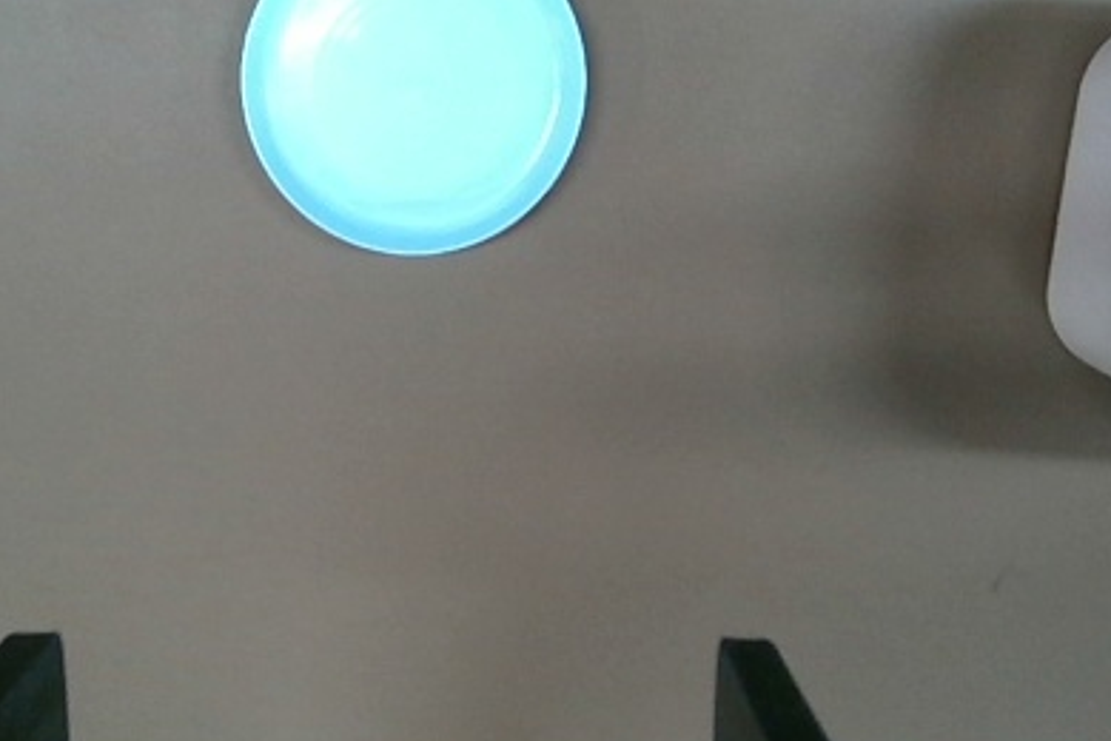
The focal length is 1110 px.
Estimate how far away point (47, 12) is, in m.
0.606
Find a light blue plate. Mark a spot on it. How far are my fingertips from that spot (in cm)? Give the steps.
Where the fingertips would meet: pixel (389, 700), depth ≈ 16.4 cm
Light blue plate: pixel (414, 78), depth ≈ 60.6 cm
Forward = object depth − fingertip depth = 60.6 − 16.4 = 44.2 cm
Right of the fingertips ≈ -1.4 cm
Down from the fingertips ≈ -17.4 cm
Straight-line distance = √(forward² + right² + down²) = √(44.2² + (-1.4)² + (-17.4)²) = 47.5 cm
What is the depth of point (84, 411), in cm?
64.4
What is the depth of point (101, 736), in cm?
67.9
